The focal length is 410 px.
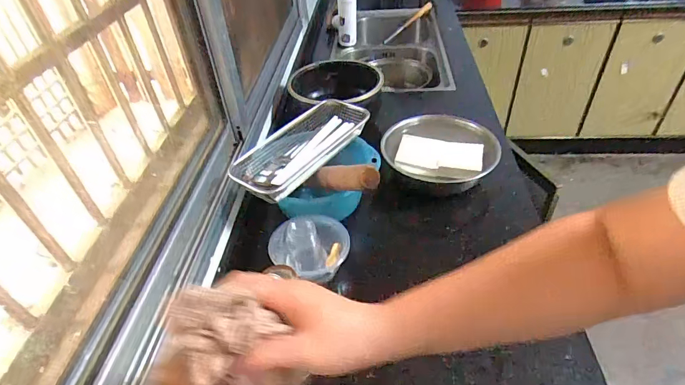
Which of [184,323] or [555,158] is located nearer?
[184,323]

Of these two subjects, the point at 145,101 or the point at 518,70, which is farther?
the point at 518,70

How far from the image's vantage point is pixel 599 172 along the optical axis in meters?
2.027

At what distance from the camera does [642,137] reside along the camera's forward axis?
2.019 m

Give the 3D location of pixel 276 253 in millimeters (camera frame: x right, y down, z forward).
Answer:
(-119, 109, 737)

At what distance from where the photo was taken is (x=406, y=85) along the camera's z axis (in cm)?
149.6

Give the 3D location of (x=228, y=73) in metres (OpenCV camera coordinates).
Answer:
(-0.221, -0.231, 0.793)

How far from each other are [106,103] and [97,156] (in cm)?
10.6

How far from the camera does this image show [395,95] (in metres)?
1.277

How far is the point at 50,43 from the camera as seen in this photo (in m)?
0.598

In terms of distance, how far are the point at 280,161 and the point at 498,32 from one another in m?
1.358

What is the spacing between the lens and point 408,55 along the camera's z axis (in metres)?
1.387

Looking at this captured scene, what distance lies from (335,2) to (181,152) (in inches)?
32.52

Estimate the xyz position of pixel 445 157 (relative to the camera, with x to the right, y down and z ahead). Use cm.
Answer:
(21.6, -7.2, 85.8)

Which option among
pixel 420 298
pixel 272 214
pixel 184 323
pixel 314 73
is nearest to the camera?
pixel 184 323

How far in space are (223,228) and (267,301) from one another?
1.450 ft

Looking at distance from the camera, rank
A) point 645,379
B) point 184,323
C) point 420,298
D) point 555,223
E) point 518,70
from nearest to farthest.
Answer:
1. point 184,323
2. point 420,298
3. point 555,223
4. point 645,379
5. point 518,70

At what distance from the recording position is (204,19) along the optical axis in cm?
71.3

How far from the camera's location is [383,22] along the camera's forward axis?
1.653 m

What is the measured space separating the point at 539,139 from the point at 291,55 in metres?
1.304

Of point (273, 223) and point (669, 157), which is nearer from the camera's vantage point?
point (273, 223)

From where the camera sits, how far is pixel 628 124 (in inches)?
77.71

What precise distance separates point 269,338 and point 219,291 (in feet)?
0.163
